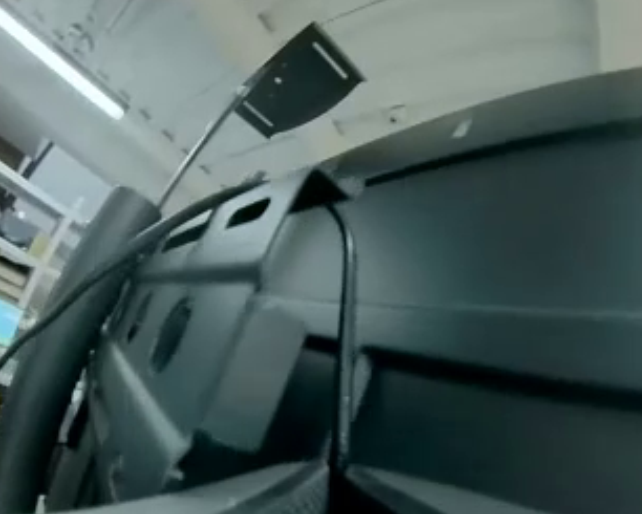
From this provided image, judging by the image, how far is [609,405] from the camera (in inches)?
2.76

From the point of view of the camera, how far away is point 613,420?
0.222 ft

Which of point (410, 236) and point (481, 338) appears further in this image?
point (410, 236)

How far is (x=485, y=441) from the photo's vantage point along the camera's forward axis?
88 mm

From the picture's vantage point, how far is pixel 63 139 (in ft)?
8.305

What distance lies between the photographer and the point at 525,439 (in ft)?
0.264

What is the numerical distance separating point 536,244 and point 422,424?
95mm

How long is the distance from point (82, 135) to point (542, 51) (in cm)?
356.1

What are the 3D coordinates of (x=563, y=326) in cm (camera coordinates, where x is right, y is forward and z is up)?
(8.7, 9.4, -2.3)

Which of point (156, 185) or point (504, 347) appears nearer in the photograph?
point (504, 347)

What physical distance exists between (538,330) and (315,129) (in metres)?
2.086

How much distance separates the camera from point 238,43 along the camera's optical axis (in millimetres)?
1504

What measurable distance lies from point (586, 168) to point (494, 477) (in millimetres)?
153

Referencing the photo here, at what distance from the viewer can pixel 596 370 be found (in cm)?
7.7

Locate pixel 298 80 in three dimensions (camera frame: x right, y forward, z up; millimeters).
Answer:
(-36, 483, 282)

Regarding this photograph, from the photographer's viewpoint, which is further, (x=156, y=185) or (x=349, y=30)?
(x=156, y=185)

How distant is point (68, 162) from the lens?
2739 millimetres
